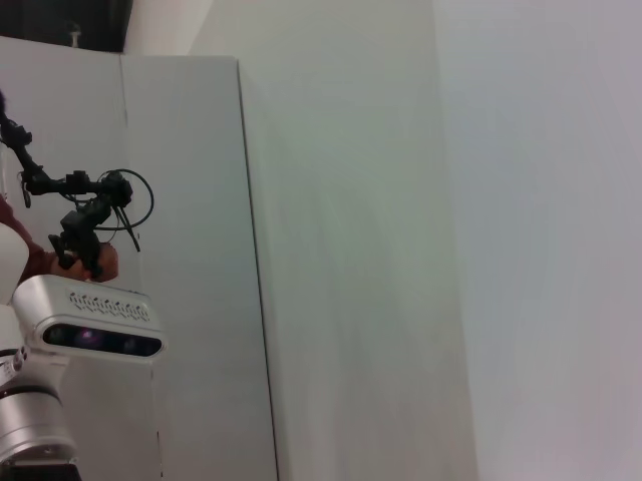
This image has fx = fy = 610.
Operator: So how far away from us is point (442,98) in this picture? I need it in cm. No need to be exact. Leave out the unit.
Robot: 76
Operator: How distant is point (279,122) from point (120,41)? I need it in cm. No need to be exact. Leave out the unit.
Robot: 237
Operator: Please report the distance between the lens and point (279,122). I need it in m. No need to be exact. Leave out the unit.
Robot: 1.50
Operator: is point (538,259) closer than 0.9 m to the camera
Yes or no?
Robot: Yes.
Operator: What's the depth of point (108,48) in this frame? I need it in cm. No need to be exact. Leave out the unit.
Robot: 343
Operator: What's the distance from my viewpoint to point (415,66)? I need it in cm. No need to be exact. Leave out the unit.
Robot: 98
